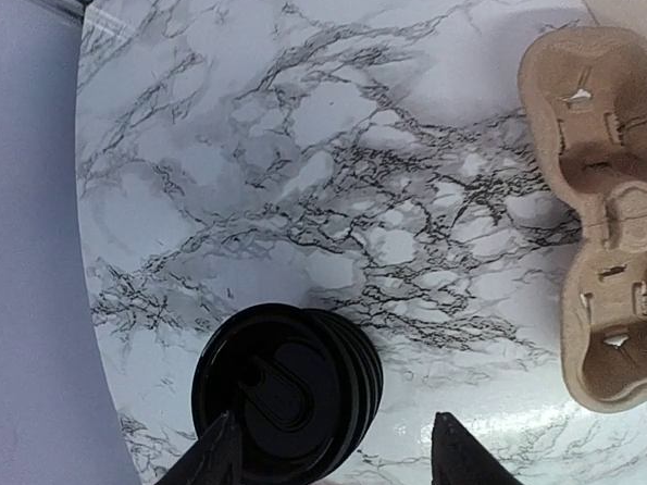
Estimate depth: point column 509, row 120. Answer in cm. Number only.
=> 19.7
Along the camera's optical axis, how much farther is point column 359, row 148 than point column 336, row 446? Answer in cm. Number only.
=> 7.8
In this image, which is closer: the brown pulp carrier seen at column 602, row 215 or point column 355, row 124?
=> brown pulp carrier seen at column 602, row 215
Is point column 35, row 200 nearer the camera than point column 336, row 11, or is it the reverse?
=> point column 336, row 11
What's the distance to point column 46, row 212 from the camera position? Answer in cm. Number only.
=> 30.4
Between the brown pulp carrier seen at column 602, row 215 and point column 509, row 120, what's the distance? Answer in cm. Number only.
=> 8.3
